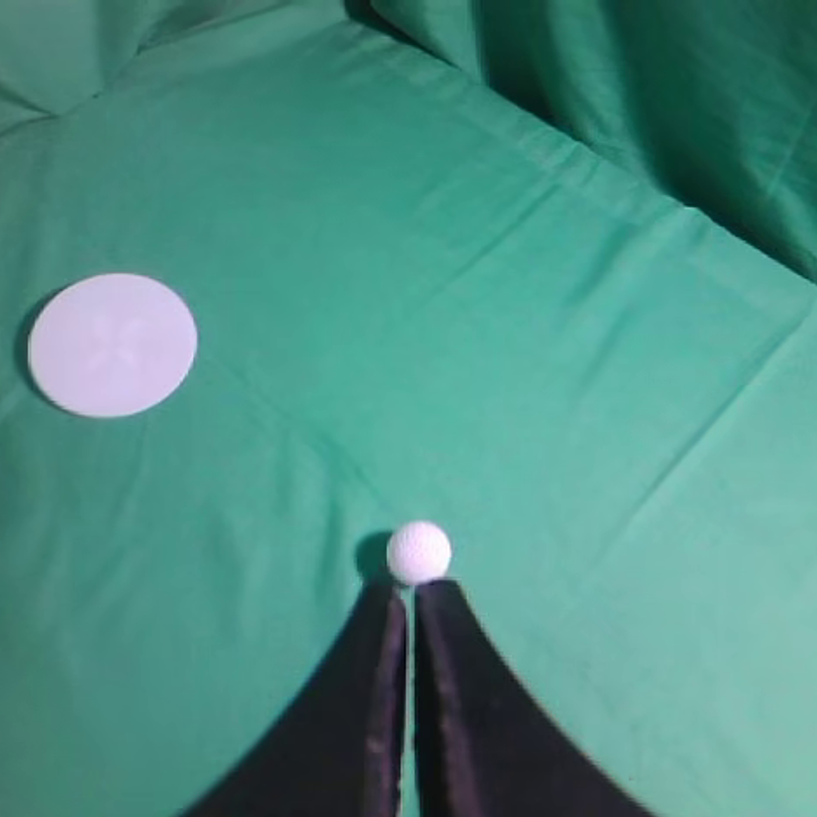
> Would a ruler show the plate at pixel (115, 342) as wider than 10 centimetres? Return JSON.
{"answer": true}
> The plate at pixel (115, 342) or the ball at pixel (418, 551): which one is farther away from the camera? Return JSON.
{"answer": "plate"}
